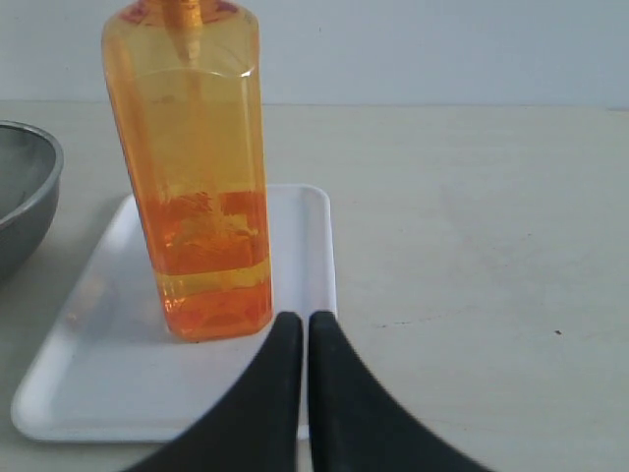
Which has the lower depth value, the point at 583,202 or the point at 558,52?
the point at 583,202
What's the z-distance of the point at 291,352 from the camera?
roughly 94 millimeters
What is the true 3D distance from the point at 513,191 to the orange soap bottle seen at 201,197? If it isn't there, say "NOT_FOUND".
roughly 343 millimeters
